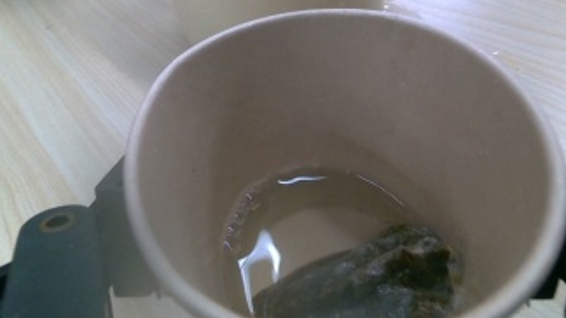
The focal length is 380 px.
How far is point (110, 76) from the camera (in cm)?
22.5
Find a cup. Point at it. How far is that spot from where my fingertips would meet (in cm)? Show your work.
Where the fingertips would meet: pixel (312, 138), depth ≈ 11.2 cm
Cup: pixel (341, 88), depth ≈ 12.0 cm
Forward = object depth - fingertip depth = 12.0 - 11.2 = 0.8 cm
Right of the fingertips ≈ 1.0 cm
Down from the fingertips ≈ -1.5 cm
Distance = sqrt(forward^2 + right^2 + down^2) = sqrt(0.8^2 + 1.0^2 + (-1.5)^2) = 2.0 cm
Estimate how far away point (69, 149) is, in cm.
18.8
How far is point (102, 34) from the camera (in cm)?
25.7
